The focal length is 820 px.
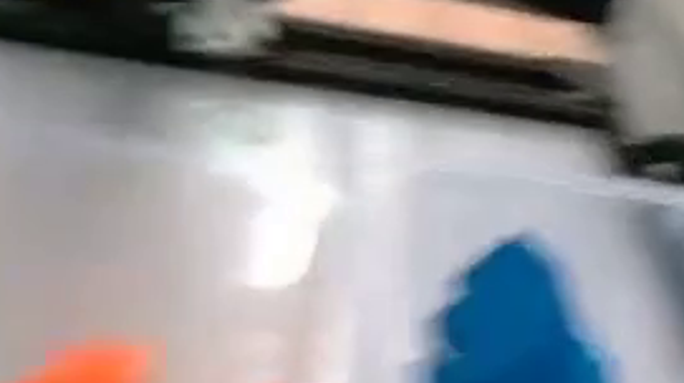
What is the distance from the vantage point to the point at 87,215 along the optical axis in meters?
0.50

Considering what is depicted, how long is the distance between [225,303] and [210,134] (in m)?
0.16

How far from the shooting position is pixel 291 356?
1.428ft

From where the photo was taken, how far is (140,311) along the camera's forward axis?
44.4 cm

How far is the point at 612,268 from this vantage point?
0.54 meters

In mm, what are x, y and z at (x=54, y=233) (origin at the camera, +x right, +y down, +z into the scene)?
(-158, 25, 477)

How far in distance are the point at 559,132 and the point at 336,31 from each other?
0.20m

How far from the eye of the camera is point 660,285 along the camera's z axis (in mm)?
534

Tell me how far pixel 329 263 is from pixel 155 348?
12.0 cm

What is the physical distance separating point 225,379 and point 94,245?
11.7 cm

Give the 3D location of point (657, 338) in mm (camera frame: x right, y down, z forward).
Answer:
(201, 93, 494)

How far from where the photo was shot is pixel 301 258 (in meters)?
0.50

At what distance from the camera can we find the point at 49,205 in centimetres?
49.5

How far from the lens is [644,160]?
2.011 ft

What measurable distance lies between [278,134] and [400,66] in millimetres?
140

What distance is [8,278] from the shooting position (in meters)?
0.45

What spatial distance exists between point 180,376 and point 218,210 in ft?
0.43

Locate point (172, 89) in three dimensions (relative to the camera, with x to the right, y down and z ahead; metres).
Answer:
(-0.117, -0.070, 0.613)
